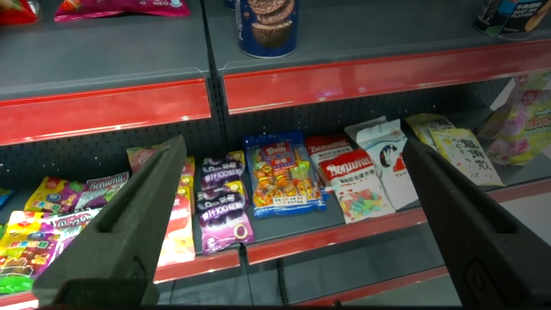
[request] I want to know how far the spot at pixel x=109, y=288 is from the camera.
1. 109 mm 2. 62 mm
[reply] 2. 62 mm
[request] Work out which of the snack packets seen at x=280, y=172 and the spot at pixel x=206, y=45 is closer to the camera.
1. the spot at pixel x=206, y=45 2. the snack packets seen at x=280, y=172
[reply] 1. the spot at pixel x=206, y=45
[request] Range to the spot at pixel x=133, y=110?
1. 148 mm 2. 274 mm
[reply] 2. 274 mm
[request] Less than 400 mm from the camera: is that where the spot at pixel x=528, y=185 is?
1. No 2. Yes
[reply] 1. No
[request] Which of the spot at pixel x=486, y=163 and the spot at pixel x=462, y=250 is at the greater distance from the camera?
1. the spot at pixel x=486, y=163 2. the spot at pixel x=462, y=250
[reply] 1. the spot at pixel x=486, y=163
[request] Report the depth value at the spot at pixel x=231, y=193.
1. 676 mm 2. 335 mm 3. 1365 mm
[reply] 1. 676 mm
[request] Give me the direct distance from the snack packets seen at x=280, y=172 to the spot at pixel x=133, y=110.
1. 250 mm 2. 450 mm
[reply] 2. 450 mm
